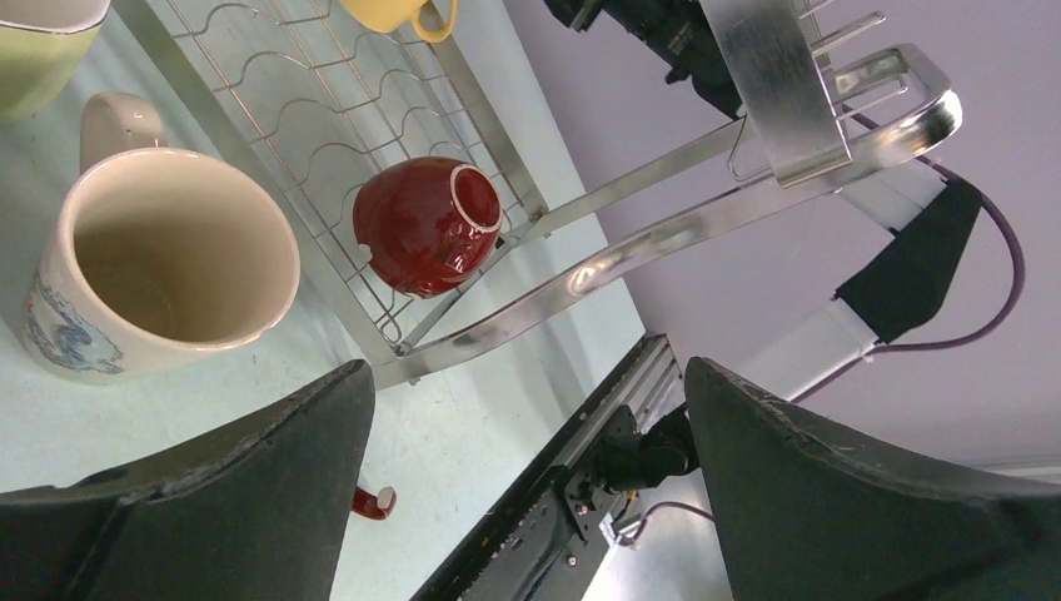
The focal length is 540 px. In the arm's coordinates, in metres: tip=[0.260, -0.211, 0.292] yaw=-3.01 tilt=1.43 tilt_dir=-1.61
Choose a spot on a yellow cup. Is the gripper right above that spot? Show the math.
Yellow cup: pixel (49, 28)
Where the gripper would land: (165, 476)
Gap right in the picture ≈ -0.127 m
Gap up in the picture ≈ 0.162 m
Picture right, in the arm's axes = (cos(yaw), sin(yaw)) = (cos(-3.01), sin(-3.01)) = (-0.991, -0.131)
Picture up, in the arm's axes = (-sin(yaw), cos(yaw)) = (0.131, -0.991)
Move = gap right × picture right + gap up × picture up = -0.127 × (-0.991, -0.131) + 0.162 × (0.131, -0.991) = (0.147, -0.144) m
Goal = tip + move = (0.260, -0.211) + (0.147, -0.144) = (0.407, -0.355) m
Distance to move = √(0.147² + (-0.144)²) = 0.206 m
Lined up (within 0.02 m)? 0.206 ≥ 0.02, so no
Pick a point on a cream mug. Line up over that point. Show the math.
Cream mug: pixel (167, 278)
Where the gripper would land: (165, 476)
Gap right in the picture ≈ -0.037 m
Gap up in the picture ≈ 0.109 m
Picture right, in the arm's axes = (cos(yaw), sin(yaw)) = (cos(-3.01), sin(-3.01)) = (-0.991, -0.131)
Picture up, in the arm's axes = (-sin(yaw), cos(yaw)) = (0.131, -0.991)
Move = gap right × picture right + gap up × picture up = -0.037 × (-0.991, -0.131) + 0.109 × (0.131, -0.991) = (0.051, -0.103) m
Goal = tip + move = (0.260, -0.211) + (0.051, -0.103) = (0.311, -0.314) m
Distance to move = √(0.051² + (-0.103)²) = 0.115 m
Lined up before moving (within 0.02 m)? 0.115 ≥ 0.02, so no
